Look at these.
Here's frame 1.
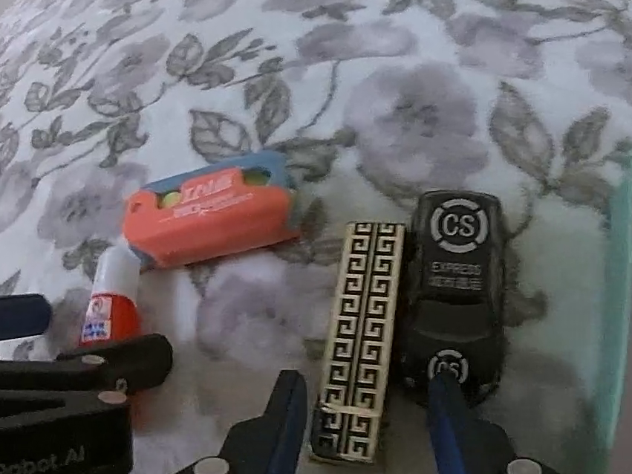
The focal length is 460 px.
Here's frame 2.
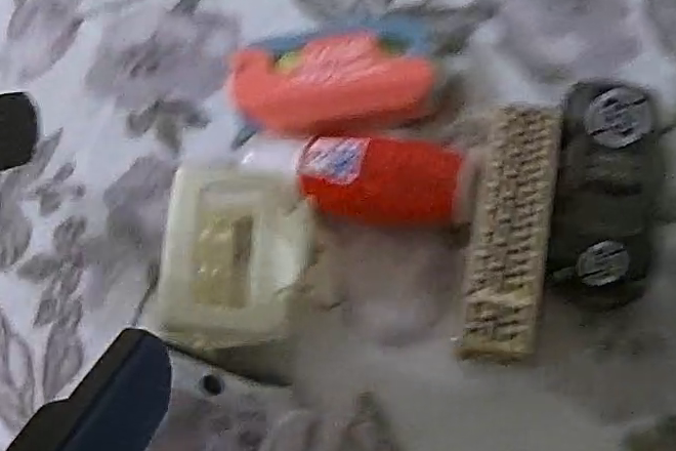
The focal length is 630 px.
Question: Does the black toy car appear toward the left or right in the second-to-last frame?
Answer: right

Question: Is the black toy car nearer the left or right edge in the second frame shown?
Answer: right

